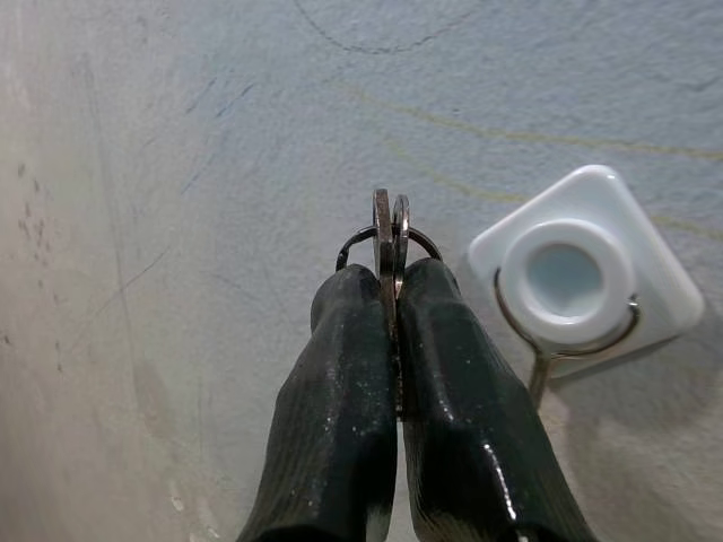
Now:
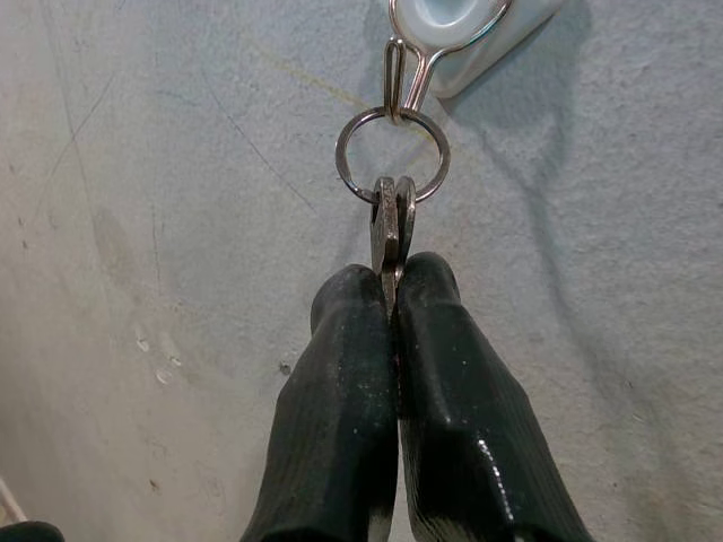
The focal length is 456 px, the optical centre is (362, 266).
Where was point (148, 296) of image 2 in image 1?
[187, 459]
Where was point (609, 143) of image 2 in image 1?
out of view
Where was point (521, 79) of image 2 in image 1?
[644, 382]
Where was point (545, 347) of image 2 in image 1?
out of view
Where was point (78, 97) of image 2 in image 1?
[130, 256]
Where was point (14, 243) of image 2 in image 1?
[49, 362]
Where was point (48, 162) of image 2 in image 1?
[93, 302]
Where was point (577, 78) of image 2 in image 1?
[720, 401]
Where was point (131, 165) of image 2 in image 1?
[180, 332]
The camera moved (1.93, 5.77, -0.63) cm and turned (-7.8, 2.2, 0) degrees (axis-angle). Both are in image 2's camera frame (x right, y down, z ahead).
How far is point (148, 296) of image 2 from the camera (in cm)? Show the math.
Same point in image 1: (187, 459)
Lens distortion: small
With the camera's turn undone = (187, 459) rotated by (7.8, -2.2, 0) degrees = (175, 392)
Shift in y = 392 - 296 = 96 px
Pixels from centre = 392 - 266 = 126 px
Depth = (focal length * move down - pixels from centre * move ahead) / shift = (456 * 5.77 - 126 * (-0.63)) / 96 = (2631.12 - (-79.38)) / 96 = 2710.5 / 96 = 28.2 cm
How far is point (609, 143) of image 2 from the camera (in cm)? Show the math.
Same point in image 1: out of view, so can't triangulate
Depth ≈ 10.4 cm
